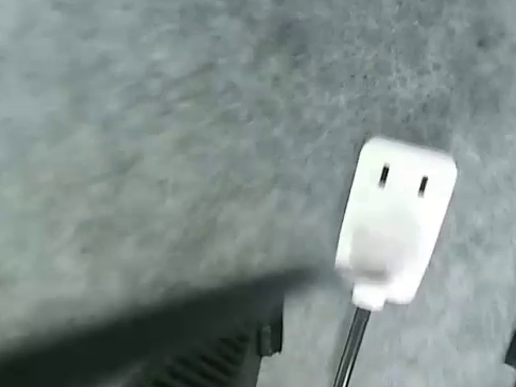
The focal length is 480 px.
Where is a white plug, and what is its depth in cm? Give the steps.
Position in the image: (405, 181)
Opposite edges: (371, 308), (413, 145)
Apparent span = √((413 - 371)² + (308 - 145)²) = 168 px
True span ≈ 5.4 cm
Depth = focal length × true span / apparent span = 480 × 5.4 / 168 = 15.4 cm
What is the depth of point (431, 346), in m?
0.191
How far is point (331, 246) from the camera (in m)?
0.176
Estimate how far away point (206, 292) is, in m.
0.182
